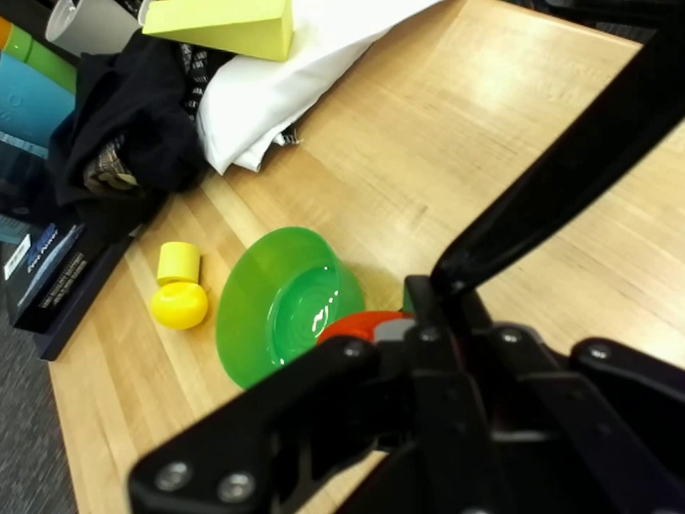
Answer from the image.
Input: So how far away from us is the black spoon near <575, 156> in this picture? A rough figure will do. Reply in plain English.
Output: I'd estimate 101mm.
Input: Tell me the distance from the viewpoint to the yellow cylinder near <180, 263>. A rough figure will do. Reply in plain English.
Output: Around 493mm.
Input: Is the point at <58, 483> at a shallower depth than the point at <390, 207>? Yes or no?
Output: no
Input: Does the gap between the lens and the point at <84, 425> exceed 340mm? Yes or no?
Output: yes
